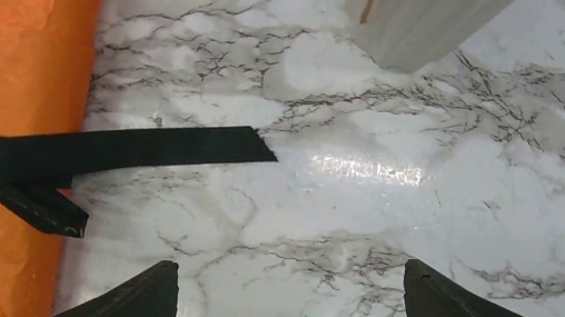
The black ribbon strip seen at column 20, row 170 sits 0.179 m from the gripper's fingertips.
